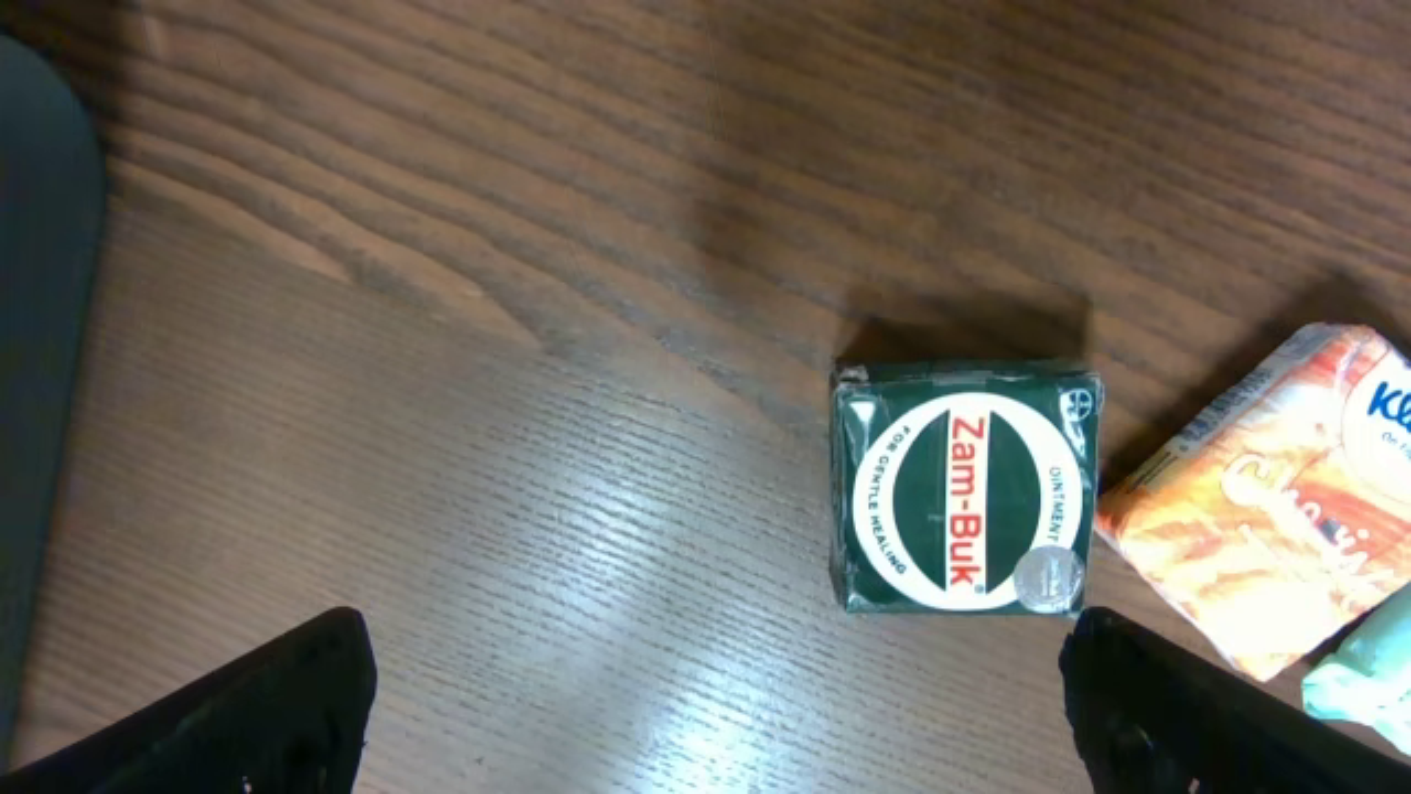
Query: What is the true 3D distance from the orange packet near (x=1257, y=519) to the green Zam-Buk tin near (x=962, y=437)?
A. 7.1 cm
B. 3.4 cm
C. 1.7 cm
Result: A. 7.1 cm
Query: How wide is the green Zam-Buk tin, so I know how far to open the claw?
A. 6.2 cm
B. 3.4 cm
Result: A. 6.2 cm
